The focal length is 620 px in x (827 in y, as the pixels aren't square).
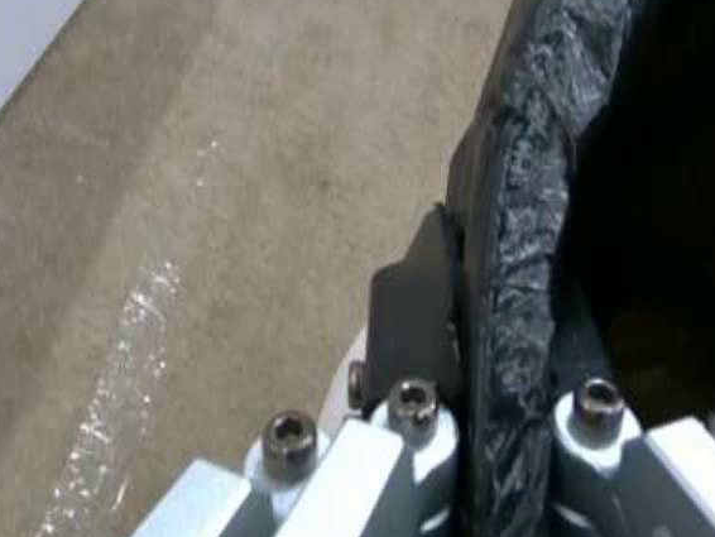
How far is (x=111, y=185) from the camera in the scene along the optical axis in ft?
2.198

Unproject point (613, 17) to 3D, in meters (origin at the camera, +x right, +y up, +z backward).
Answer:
(0.049, 0.036, -0.114)

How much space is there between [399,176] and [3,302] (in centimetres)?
44.5

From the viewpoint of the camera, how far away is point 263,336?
0.619 meters

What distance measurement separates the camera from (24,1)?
65.7 cm

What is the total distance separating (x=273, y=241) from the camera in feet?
2.251

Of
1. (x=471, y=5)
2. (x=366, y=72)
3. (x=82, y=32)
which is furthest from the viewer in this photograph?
(x=471, y=5)

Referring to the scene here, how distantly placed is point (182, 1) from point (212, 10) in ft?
0.133

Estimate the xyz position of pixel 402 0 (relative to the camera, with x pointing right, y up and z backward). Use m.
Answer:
(0.076, 0.335, -1.018)

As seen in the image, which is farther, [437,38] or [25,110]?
[437,38]

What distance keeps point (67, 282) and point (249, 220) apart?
0.608 feet

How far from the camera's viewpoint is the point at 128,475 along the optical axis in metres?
0.520

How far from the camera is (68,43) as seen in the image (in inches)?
30.01

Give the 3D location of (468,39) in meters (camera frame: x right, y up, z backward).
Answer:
(0.186, 0.286, -1.012)

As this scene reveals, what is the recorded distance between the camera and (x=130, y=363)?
0.572 meters

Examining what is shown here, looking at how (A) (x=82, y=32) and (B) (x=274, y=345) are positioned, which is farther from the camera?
(A) (x=82, y=32)

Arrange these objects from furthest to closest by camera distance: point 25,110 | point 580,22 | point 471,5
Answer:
point 471,5, point 25,110, point 580,22

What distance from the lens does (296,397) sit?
59.1 cm

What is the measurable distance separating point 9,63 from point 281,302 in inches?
13.08

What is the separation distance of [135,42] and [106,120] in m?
0.119

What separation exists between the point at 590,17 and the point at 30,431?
1.728 ft

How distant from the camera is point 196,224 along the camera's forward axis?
0.672 metres

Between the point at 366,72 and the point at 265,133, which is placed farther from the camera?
the point at 366,72
